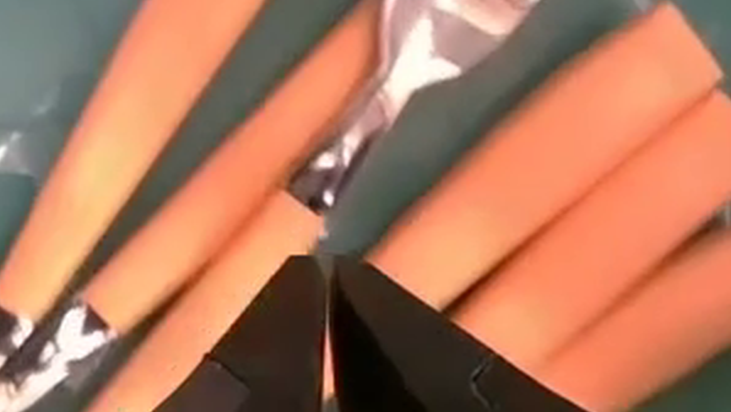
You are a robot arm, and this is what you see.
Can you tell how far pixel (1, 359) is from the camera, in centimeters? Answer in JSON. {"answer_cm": 13}
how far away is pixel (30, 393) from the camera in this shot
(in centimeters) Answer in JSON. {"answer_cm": 13}
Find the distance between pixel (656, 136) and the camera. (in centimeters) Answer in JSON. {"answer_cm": 15}
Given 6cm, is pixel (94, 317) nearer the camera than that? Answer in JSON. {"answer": false}
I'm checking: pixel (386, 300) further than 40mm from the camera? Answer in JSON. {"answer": true}
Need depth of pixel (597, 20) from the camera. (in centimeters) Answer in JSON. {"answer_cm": 15}
